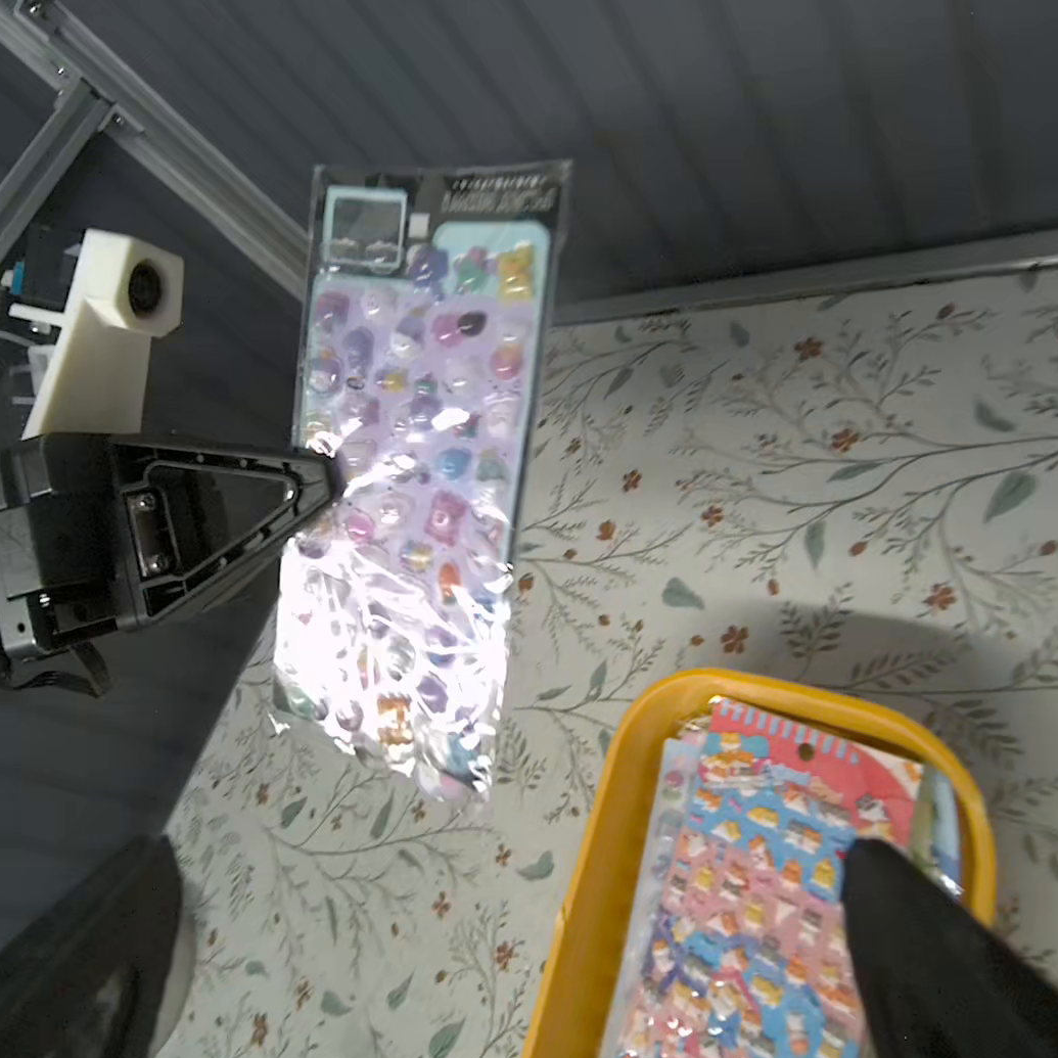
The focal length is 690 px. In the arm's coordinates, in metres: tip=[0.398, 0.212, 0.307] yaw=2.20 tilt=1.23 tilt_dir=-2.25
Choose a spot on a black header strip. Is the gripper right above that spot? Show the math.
Black header strip: at (497, 199)
Where the gripper would land: (935, 1022)
Offset right in the picture ≈ -0.011 m
Offset up in the picture ≈ 0.179 m
Picture right, in the arm's axes = (cos(yaw), sin(yaw)) = (cos(2.20), sin(2.20)) = (-0.589, 0.808)
Picture up, in the arm's axes = (-sin(yaw), cos(yaw)) = (-0.808, -0.589)
Move = offset right × picture right + offset up × picture up = -0.011 × (-0.589, 0.808) + 0.179 × (-0.808, -0.589) = (-0.138, -0.114) m
Goal = tip + move = (0.398, 0.212) + (-0.138, -0.114) = (0.260, 0.098) m
Length of the move = √((-0.138)² + (-0.114)²) = 0.179 m
Lined up (within 0.02 m)? 0.179 ≥ 0.02, so no
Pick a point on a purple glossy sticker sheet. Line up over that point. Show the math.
Purple glossy sticker sheet: at (412, 479)
Where the gripper would land: (935, 1022)
Offset right in the picture ≈ -0.071 m
Offset up in the picture ≈ 0.126 m
Picture right, in the arm's axes = (cos(yaw), sin(yaw)) = (cos(2.20), sin(2.20)) = (-0.589, 0.808)
Picture up, in the arm's axes = (-sin(yaw), cos(yaw)) = (-0.808, -0.589)
Move = offset right × picture right + offset up × picture up = -0.071 × (-0.589, 0.808) + 0.126 × (-0.808, -0.589) = (-0.060, -0.132) m
Goal = tip + move = (0.398, 0.212) + (-0.060, -0.132) = (0.338, 0.080) m
Length of the move = √((-0.060)² + (-0.132)²) = 0.145 m
Lined up already (within 0.02 m)? 0.145 ≥ 0.02, so no
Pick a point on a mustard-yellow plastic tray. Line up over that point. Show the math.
Mustard-yellow plastic tray: at (598, 844)
Where the gripper would land: (935, 1022)
Offset right in the picture ≈ -0.117 m
Offset up in the picture ≈ 0.065 m
Picture right, in the arm's axes = (cos(yaw), sin(yaw)) = (cos(2.20), sin(2.20)) = (-0.589, 0.808)
Picture up, in the arm's axes = (-sin(yaw), cos(yaw)) = (-0.808, -0.589)
Move = offset right × picture right + offset up × picture up = -0.117 × (-0.589, 0.808) + 0.065 × (-0.808, -0.589) = (0.016, -0.133) m
Goal = tip + move = (0.398, 0.212) + (0.016, -0.133) = (0.414, 0.079) m
Length of the move = √(0.016² + (-0.133)²) = 0.134 m
Lined up already (within 0.02 m)? 0.134 ≥ 0.02, so no
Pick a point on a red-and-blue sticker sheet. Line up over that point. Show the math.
Red-and-blue sticker sheet: at (762, 903)
Where the gripper would land: (935, 1022)
Offset right in the picture ≈ -0.047 m
Offset up in the picture ≈ 0.038 m
Picture right, in the arm's axes = (cos(yaw), sin(yaw)) = (cos(2.20), sin(2.20)) = (-0.589, 0.808)
Picture up, in the arm's axes = (-sin(yaw), cos(yaw)) = (-0.808, -0.589)
Move = offset right × picture right + offset up × picture up = -0.047 × (-0.589, 0.808) + 0.038 × (-0.808, -0.589) = (-0.003, -0.060) m
Goal = tip + move = (0.398, 0.212) + (-0.003, -0.060) = (0.395, 0.152) m
Length of the move = √((-0.003)² + (-0.060)²) = 0.060 m
Lined up already (within 0.02 m)? 0.060 ≥ 0.02, so no
